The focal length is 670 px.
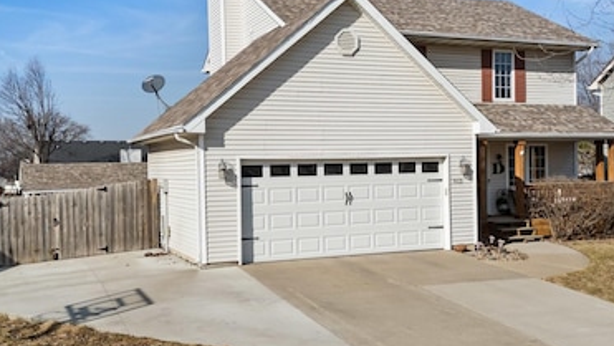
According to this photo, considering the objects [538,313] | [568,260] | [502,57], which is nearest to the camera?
[538,313]

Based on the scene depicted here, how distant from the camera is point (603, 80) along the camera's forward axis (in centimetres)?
2501

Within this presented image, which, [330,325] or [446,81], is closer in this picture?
[330,325]

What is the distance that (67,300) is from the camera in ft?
35.8

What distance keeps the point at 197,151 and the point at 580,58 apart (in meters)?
13.5

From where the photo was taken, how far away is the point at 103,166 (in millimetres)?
35499

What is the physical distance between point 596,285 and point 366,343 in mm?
5469

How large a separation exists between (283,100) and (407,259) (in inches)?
169

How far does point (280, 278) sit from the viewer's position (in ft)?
39.9

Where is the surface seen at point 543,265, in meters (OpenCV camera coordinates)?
(4.80, 1.88, 13.20)

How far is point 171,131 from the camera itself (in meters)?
13.9

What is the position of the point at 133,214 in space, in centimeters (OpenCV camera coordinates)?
(-426, 102, 1682)

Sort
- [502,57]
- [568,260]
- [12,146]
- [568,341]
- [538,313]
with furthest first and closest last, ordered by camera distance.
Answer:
[12,146], [502,57], [568,260], [538,313], [568,341]

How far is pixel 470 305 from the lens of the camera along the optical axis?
9.92 meters

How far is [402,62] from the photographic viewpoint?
15040mm

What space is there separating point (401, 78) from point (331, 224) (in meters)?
3.68

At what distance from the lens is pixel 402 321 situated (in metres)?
8.95

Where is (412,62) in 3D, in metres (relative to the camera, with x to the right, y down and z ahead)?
(2.43, -2.54, 15.09)

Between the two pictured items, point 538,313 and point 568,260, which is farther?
point 568,260

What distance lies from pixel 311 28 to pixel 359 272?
5185 mm

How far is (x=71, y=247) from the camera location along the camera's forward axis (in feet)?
52.5

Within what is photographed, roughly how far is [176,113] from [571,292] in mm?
9978

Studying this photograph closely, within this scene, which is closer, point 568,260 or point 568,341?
point 568,341
